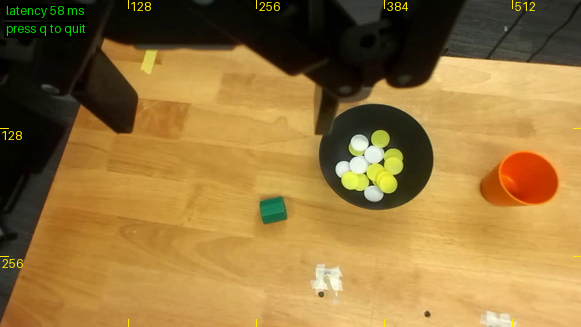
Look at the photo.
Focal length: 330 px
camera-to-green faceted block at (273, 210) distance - 21 inches
